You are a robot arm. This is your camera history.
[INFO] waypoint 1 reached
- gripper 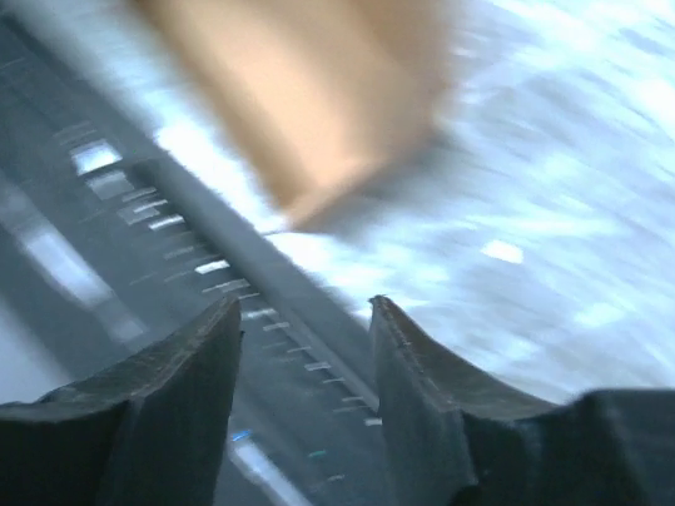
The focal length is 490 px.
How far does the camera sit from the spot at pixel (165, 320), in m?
approximately 0.281 meters
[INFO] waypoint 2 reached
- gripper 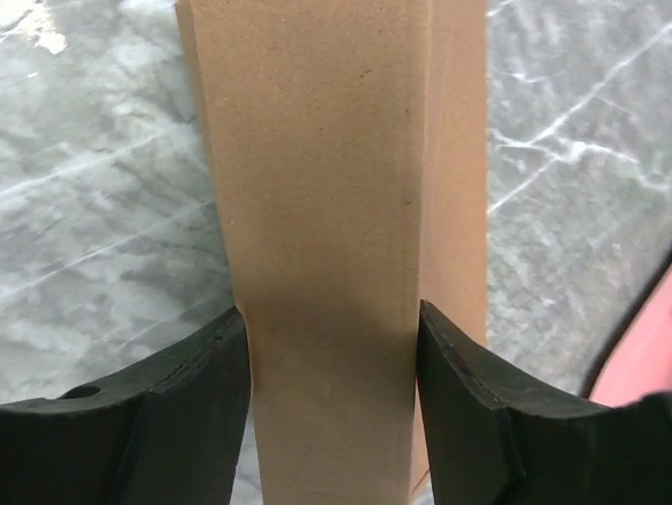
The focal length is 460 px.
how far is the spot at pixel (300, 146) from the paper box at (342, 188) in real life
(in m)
approximately 0.014 meters
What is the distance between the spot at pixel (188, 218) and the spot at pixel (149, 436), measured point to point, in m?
approximately 0.113 meters
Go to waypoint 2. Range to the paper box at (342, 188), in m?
approximately 0.109 meters
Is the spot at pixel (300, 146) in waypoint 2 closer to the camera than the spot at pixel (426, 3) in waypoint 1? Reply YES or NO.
YES
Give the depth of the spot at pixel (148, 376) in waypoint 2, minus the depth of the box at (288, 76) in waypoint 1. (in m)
-0.182 meters
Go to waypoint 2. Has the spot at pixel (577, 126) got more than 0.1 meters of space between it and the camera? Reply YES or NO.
YES
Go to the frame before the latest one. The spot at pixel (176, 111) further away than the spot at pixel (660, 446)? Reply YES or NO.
YES
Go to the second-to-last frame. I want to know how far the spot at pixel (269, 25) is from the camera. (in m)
approximately 0.269 meters
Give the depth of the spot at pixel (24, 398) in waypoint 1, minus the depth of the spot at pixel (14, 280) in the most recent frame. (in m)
0.148 meters
